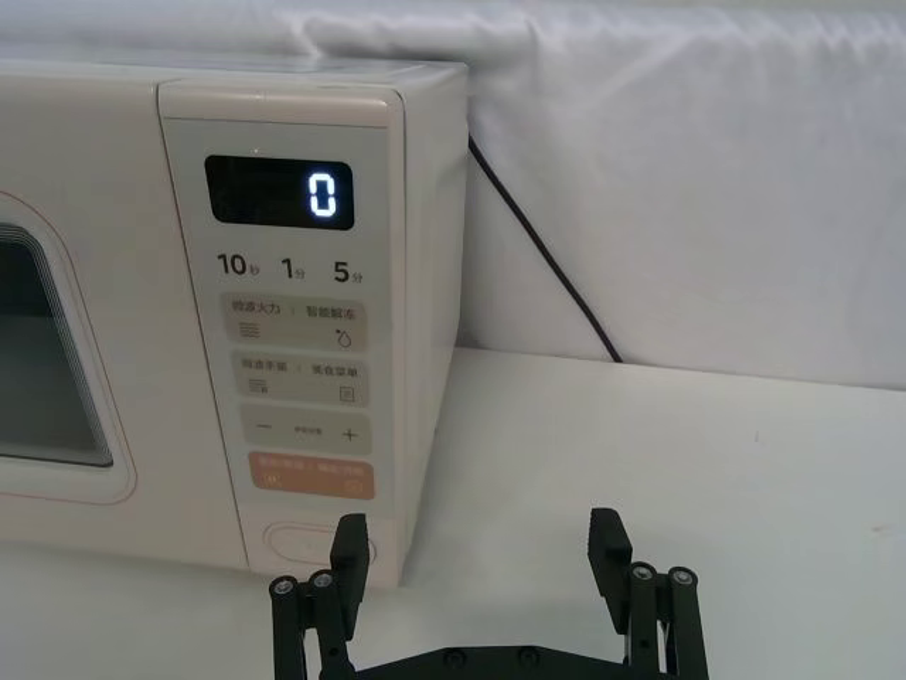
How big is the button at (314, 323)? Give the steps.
True size ≈ 5.7 cm
Edge pixels: (224, 317), (365, 327)
Size in pixels = √((365 − 224)² + (327 − 317)²) = 141 px
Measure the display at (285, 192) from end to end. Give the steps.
True size ≈ 5.2 cm
Edge pixels: (208, 188), (352, 196)
Size in pixels = √((352 − 208)² + (196 − 188)²) = 144 px
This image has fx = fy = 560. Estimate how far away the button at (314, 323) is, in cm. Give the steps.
Distance from the camera = focal length × true size ÷ size in pixels = 560 × 5.7 ÷ 141 = 22.6 cm
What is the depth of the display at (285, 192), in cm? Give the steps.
Distance from the camera = focal length × true size ÷ size in pixels = 560 × 5.2 ÷ 144 = 20.2 cm
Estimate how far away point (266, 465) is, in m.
0.256
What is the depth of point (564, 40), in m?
0.409
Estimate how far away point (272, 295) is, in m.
0.214
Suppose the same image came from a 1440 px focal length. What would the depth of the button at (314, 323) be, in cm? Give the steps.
Distance from the camera = focal length × true size ÷ size in pixels = 1440 × 5.7 ÷ 141 = 58.2 cm
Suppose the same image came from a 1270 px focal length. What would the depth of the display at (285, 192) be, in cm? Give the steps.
Distance from the camera = focal length × true size ÷ size in pixels = 1270 × 5.2 ÷ 144 = 45.9 cm
